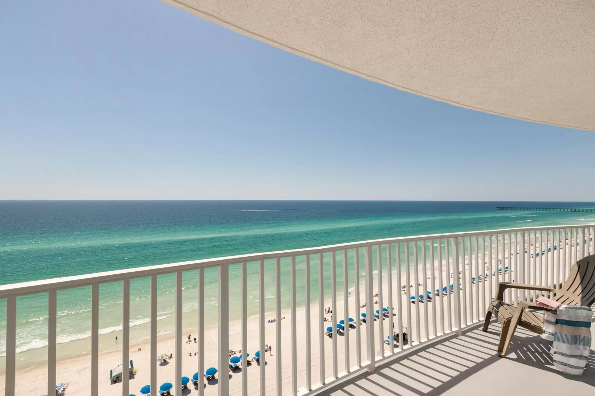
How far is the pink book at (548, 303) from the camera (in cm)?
201.4
